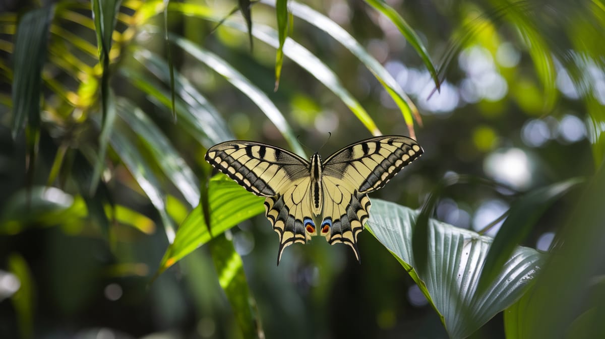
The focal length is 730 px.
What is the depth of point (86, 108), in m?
0.31
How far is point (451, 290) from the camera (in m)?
0.20
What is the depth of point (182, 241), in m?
0.23
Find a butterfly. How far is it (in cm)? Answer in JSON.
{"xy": [315, 184], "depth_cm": 26.6}
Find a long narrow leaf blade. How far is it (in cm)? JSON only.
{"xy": [296, 57], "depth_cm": 28.1}
